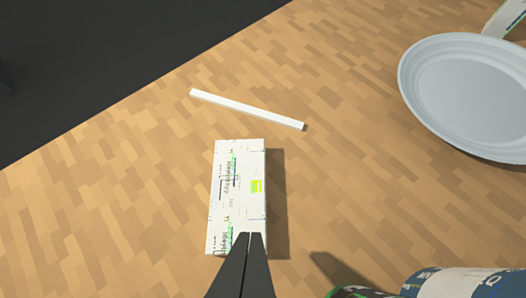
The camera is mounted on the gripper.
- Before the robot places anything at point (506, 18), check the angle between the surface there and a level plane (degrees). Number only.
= 90
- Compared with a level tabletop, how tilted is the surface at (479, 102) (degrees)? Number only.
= 0
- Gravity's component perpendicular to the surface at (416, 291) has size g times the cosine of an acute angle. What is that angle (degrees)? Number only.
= 90
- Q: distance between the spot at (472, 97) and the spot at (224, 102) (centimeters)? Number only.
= 26.0
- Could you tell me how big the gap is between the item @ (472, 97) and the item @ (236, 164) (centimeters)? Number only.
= 14.2
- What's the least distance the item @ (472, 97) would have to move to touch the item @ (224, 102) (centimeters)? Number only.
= 9.9
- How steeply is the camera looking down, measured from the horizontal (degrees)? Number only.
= 63
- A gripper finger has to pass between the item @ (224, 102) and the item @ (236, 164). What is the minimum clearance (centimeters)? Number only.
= 3.1
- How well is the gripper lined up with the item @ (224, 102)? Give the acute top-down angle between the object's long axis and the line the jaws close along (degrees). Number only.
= 22
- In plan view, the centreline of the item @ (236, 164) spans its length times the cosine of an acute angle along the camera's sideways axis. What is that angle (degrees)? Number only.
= 89
